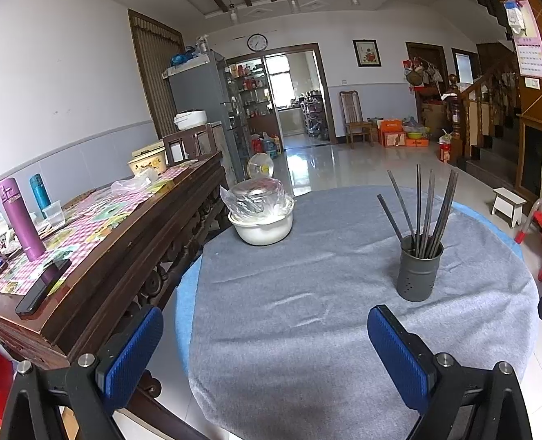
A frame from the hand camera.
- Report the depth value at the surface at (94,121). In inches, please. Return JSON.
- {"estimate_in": 56.7}
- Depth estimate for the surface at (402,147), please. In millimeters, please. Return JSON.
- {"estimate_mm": 3754}
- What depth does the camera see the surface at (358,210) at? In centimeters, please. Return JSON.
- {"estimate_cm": 74.5}
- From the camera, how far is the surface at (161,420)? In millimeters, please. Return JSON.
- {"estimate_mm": 373}
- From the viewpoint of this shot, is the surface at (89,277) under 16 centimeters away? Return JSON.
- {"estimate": false}
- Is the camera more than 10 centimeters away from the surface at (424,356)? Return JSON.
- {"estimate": false}
